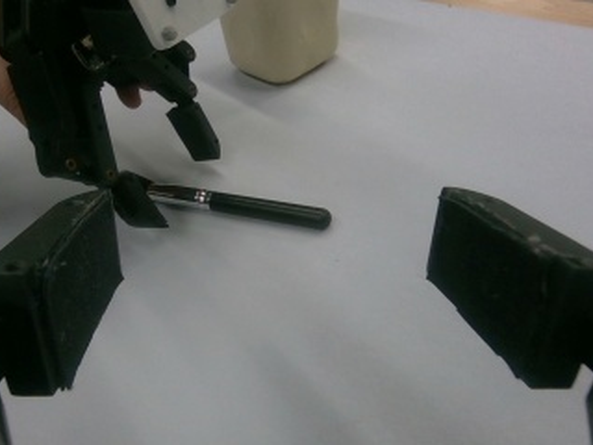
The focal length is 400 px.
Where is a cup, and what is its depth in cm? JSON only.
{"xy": [280, 36], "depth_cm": 31.1}
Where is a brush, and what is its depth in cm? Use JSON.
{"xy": [262, 204], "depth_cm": 24.0}
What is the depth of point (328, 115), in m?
0.305
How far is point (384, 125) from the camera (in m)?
0.284
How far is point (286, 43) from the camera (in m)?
0.315
